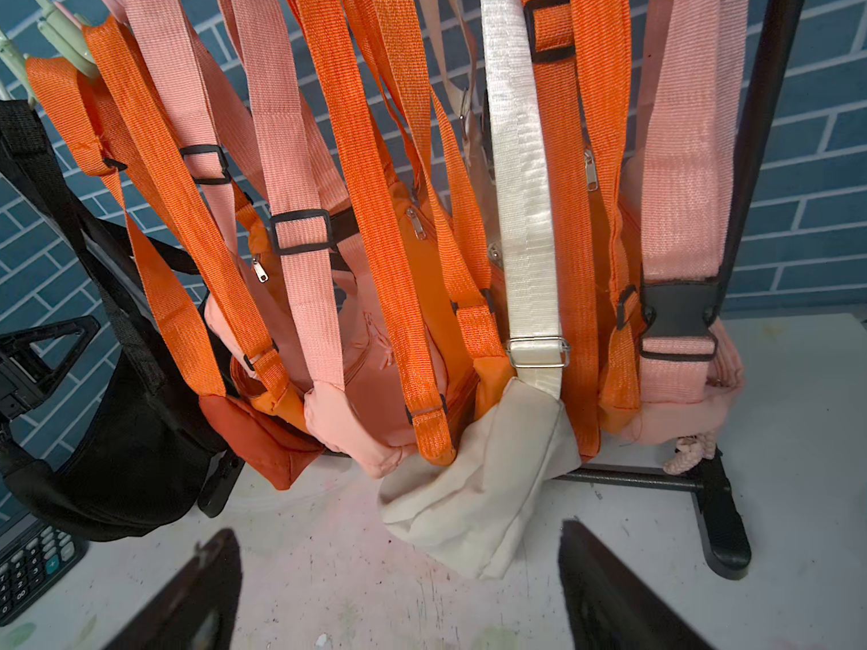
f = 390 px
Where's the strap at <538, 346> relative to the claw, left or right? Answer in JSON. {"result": "right"}
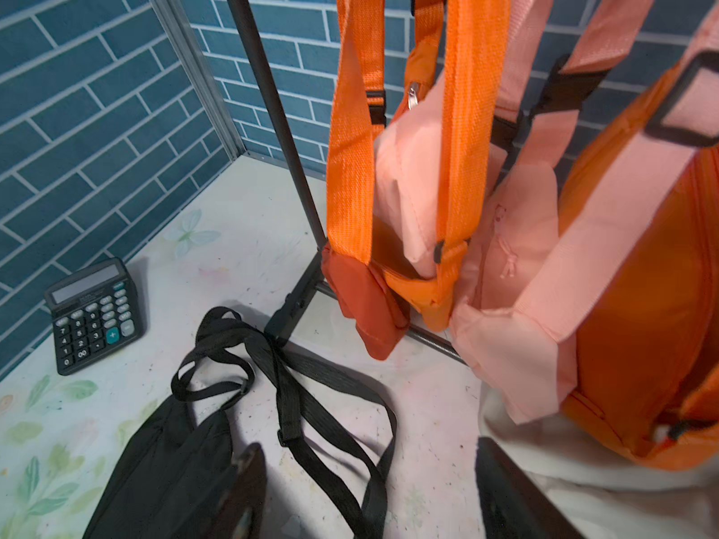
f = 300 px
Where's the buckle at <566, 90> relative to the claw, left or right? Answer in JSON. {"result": "right"}
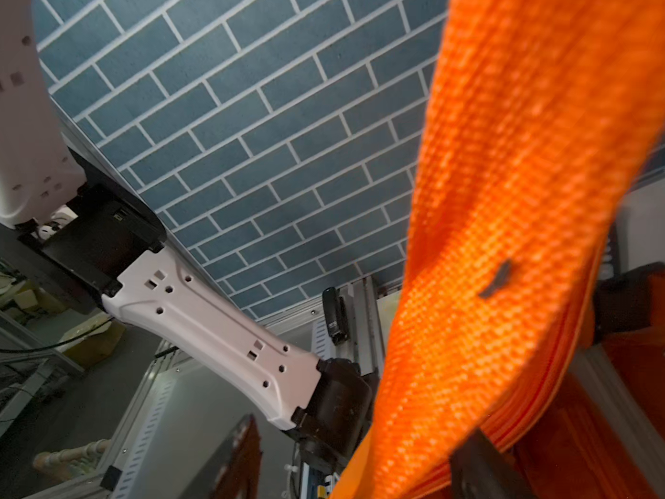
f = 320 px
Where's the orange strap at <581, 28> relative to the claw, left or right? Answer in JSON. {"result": "right"}
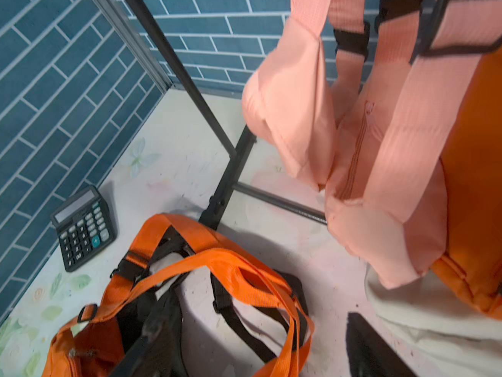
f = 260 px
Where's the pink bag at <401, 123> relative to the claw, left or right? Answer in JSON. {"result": "right"}
